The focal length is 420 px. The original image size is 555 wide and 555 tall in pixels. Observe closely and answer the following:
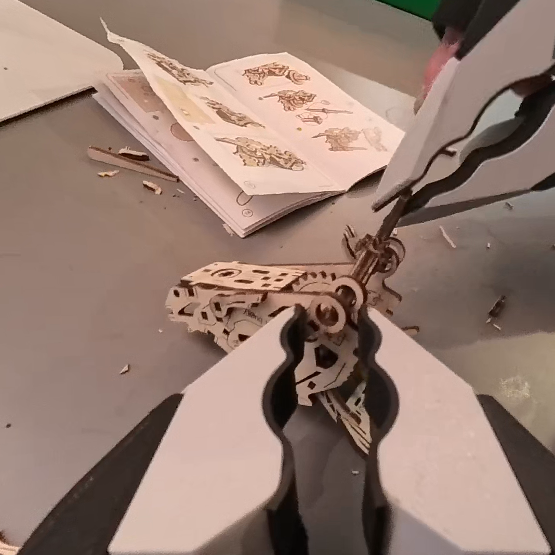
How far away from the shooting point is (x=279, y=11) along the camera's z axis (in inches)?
19.48

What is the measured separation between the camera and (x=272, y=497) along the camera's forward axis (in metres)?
0.066

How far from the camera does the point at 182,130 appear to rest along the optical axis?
305mm

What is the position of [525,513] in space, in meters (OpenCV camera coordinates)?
(0.040, 0.038, 0.057)

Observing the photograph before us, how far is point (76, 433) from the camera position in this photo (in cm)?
16.7

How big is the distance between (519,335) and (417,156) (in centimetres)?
12.5

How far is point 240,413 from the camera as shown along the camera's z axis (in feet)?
0.283

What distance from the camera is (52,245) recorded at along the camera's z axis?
0.770 feet

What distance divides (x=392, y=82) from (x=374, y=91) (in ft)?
0.106

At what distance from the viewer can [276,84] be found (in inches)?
14.72

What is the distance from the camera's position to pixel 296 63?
1.329 ft

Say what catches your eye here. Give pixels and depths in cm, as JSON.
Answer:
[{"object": "open instruction booklet", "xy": [265, 126], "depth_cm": 33.5}, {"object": "wooden model", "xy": [244, 293], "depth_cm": 16.5}]

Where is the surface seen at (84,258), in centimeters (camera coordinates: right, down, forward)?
(-9.4, -0.6, 23.1)
